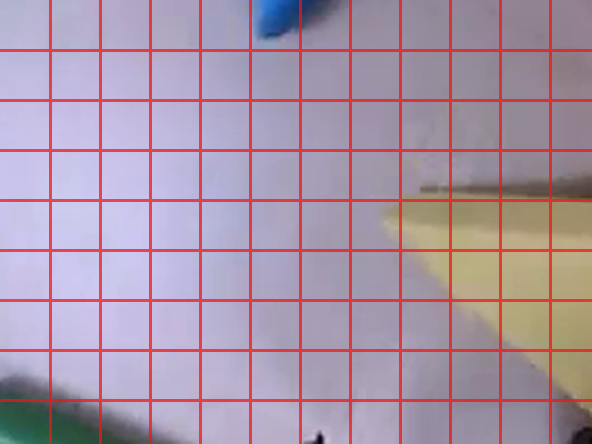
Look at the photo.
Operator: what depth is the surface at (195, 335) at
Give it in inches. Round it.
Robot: 5 in
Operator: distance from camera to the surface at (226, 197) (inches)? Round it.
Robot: 5 in
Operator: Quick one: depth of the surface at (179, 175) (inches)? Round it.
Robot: 5 in
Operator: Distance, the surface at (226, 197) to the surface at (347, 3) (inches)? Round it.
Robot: 1 in
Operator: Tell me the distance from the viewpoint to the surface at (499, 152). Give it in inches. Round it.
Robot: 5 in
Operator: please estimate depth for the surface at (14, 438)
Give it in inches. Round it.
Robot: 6 in
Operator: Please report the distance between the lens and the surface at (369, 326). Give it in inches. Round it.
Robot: 5 in
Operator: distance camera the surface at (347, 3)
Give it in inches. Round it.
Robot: 5 in
